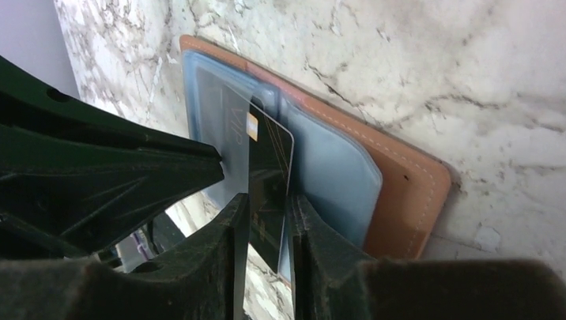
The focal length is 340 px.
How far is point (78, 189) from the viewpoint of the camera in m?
0.154

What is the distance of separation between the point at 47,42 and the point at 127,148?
0.586 metres

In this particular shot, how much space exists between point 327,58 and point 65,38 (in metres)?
0.614

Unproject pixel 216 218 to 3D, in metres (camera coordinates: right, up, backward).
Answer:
(-0.021, -0.019, -0.111)

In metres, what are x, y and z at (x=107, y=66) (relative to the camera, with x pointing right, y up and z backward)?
(-0.197, 0.105, -0.384)

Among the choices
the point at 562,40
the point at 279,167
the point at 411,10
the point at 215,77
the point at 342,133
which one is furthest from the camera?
the point at 215,77

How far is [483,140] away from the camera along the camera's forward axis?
0.085 metres

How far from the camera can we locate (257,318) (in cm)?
24.7

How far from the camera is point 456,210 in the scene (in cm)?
9.6

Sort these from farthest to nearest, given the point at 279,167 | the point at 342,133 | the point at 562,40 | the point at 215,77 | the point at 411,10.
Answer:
the point at 215,77 → the point at 279,167 → the point at 342,133 → the point at 411,10 → the point at 562,40

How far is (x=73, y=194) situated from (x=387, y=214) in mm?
137

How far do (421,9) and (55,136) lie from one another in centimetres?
15.5

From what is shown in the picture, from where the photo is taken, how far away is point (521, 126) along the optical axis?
0.077 metres

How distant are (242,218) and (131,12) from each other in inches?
8.98

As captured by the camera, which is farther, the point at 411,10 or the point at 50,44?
the point at 50,44

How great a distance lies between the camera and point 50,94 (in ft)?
0.500

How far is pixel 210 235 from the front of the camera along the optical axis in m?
0.095

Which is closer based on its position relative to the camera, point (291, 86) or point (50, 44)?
point (291, 86)

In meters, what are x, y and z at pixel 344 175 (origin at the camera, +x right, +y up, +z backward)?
(0.022, -0.005, -0.121)

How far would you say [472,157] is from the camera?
0.289 feet

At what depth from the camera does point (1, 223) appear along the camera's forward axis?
13.9cm

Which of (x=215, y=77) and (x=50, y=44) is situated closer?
(x=215, y=77)

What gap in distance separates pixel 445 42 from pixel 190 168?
0.125 meters
